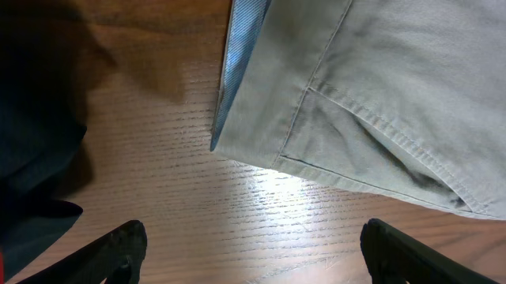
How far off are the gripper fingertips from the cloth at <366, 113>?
The fingertips are 10.6 cm from the cloth at <366, 113>.
